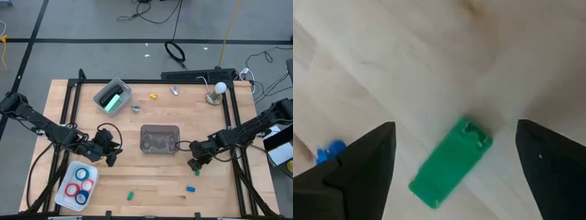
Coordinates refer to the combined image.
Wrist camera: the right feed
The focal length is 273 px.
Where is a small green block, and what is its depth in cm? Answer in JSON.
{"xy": [451, 163], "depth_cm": 11.7}
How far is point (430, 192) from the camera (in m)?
0.118
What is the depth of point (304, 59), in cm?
17.0
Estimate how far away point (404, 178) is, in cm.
17.2
